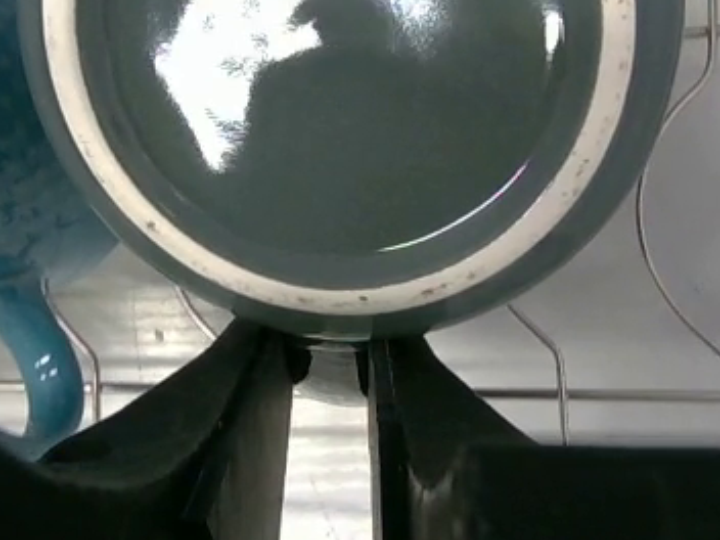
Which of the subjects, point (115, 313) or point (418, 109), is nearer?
point (418, 109)

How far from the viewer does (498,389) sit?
233 millimetres

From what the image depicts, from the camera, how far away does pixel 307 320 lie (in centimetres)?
10.8

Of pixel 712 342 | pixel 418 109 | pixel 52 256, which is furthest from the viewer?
pixel 712 342

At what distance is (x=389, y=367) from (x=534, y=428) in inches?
5.49

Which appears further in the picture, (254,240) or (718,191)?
(718,191)

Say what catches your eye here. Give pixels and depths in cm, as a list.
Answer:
- dark bowl [354,25]: 9.8 cm

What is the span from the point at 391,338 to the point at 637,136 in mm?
42

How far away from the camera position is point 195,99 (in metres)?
0.103

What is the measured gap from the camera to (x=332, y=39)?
0.325 ft

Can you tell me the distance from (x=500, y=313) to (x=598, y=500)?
0.202 metres

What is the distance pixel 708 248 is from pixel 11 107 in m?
0.180

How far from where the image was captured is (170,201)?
4.14 inches

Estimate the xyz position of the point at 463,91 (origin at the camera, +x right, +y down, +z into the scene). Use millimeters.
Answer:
(13, -22, 98)

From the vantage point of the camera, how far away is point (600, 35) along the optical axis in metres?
0.093

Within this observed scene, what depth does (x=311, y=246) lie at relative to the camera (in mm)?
105

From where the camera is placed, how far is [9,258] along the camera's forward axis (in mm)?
168

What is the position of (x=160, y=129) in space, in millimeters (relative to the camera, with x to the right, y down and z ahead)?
(-26, -18, 104)
